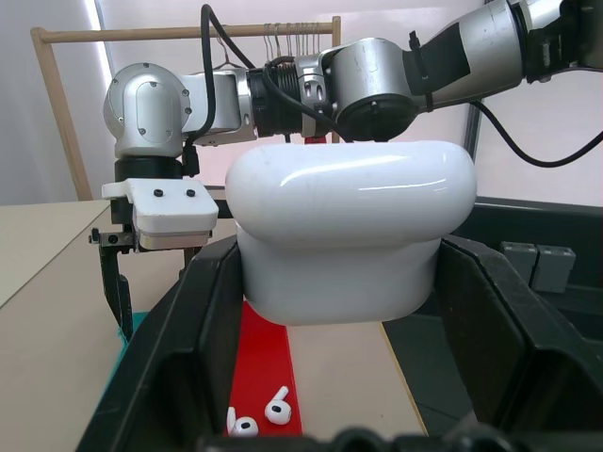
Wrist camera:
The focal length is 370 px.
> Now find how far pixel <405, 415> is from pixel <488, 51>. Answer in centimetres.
It's about 26.9 centimetres.
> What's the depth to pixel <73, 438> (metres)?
Maybe 0.238 metres.
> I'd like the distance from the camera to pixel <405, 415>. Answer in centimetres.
About 24.3 centimetres.
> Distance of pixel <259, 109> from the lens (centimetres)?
Looks like 30.5 centimetres.
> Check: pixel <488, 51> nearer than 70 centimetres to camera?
Yes
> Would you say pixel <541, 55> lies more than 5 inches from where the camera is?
Yes
